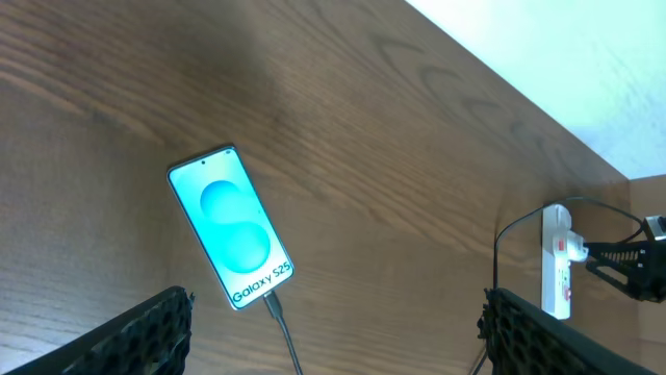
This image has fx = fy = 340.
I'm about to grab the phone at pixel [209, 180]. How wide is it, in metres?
It measures about 0.067 metres.
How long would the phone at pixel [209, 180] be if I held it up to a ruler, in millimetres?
around 146 millimetres
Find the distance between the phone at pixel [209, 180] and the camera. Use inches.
Depth: 12.5 inches.
